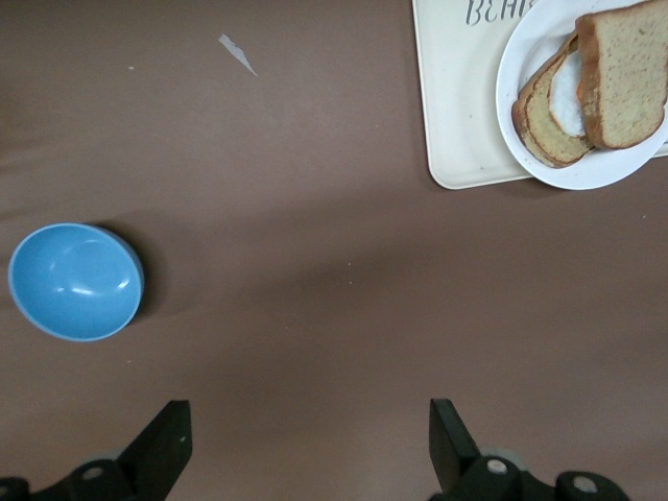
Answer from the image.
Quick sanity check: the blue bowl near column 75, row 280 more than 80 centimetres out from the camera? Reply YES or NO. NO
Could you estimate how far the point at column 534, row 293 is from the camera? 53.7 centimetres
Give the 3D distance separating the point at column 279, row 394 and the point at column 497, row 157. 41.5 centimetres
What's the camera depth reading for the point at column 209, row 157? 46.7 centimetres
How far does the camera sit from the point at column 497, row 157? 49.1 centimetres
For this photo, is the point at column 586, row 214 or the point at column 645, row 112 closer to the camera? the point at column 645, row 112
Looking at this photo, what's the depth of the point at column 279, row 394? 54.5 centimetres
